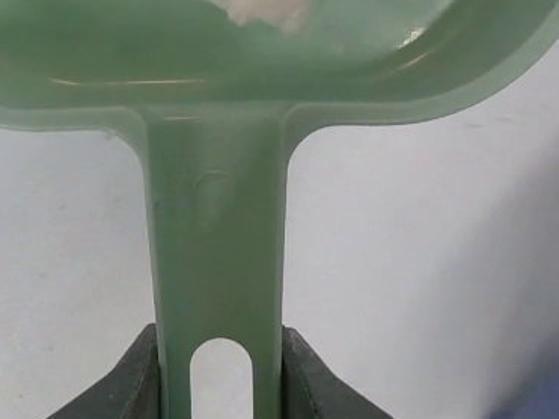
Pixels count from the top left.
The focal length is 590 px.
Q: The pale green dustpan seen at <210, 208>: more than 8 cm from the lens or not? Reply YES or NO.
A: YES
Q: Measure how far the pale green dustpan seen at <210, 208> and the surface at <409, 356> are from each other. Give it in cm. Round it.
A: roughly 29 cm
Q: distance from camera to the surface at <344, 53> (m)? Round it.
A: roughly 0.12 m
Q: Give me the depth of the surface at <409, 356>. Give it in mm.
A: roughly 366 mm
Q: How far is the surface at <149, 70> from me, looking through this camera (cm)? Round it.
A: roughly 13 cm
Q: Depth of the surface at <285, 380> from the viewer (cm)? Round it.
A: roughly 11 cm
